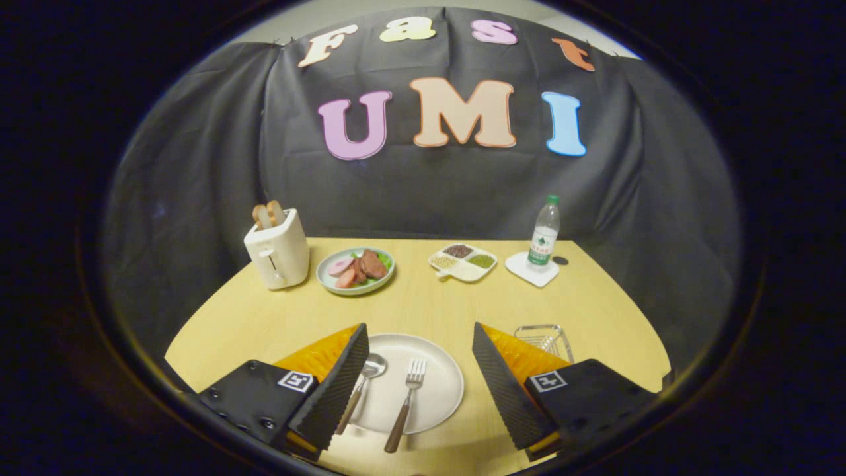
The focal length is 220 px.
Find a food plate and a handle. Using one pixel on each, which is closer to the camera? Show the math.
Food plate: pixel (462, 270), depth ≈ 55.1 cm
Handle: pixel (357, 394), depth ≈ 23.4 cm
Compare the depths: 23.4 < 55.1
Closer to the camera: handle
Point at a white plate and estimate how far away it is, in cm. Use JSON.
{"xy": [436, 398], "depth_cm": 23.5}
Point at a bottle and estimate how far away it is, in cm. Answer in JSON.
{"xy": [547, 223], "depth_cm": 45.9}
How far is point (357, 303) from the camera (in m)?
0.450
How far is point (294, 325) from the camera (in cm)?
36.5
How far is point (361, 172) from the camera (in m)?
0.724
